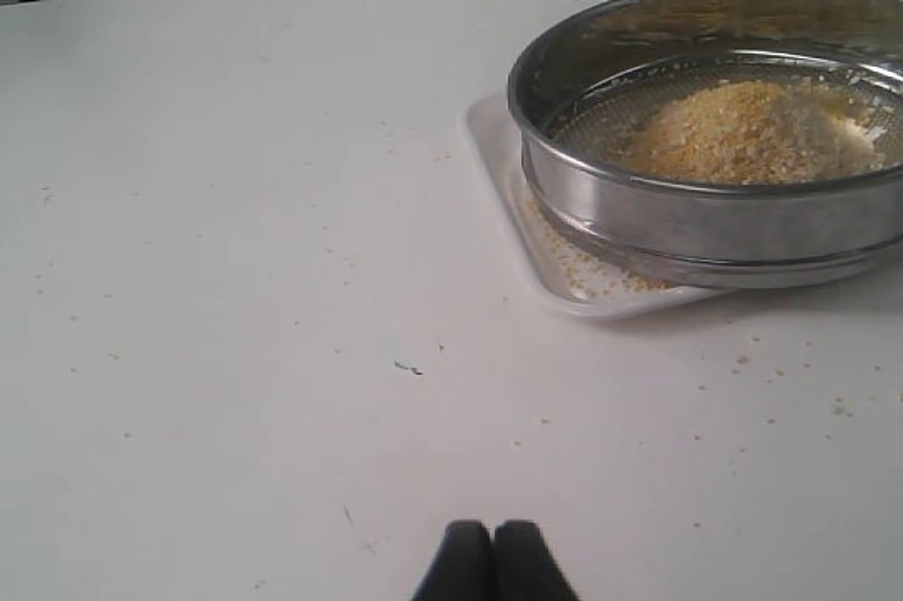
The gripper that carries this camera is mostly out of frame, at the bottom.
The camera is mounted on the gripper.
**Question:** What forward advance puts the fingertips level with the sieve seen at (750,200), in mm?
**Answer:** Approximately 186 mm.

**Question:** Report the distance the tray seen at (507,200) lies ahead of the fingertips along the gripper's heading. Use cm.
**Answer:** 29.6 cm along the approach axis.

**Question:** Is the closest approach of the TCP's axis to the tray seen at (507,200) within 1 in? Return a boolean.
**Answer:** true

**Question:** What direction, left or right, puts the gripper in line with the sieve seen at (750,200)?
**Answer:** It's right for the sieve seen at (750,200).

